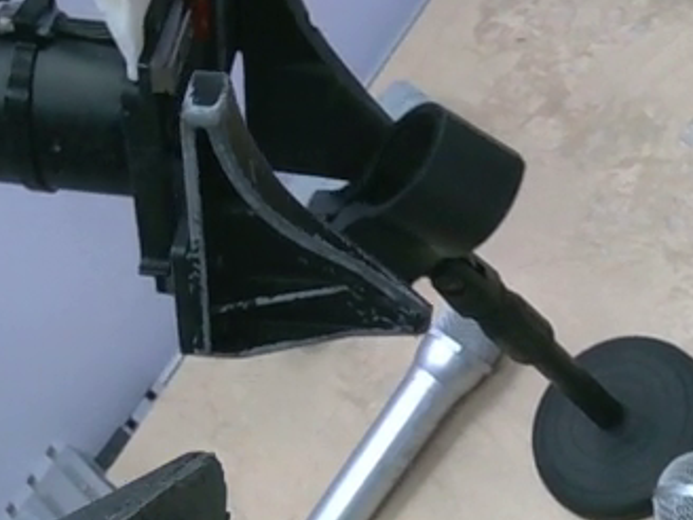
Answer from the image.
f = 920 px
Along the viewing direction, how far away is the spot at (647, 337) in cm? Just the number. Answer: 50.6
Along the viewing direction, how far away is the spot at (313, 163) in cm? Just the number. Answer: 34.4
Along the viewing direction, how far away is the spot at (575, 214) in cm? Just the number. Answer: 60.7
Along the viewing direction, how far away is the spot at (214, 56) in cm? Just the number. Answer: 31.8
Along the viewing direction, how far away is the spot at (377, 271) in cm? Just the number. Answer: 31.7
Along the viewing direction, how far away is the spot at (98, 263) in cm? Just the number. Answer: 81.6
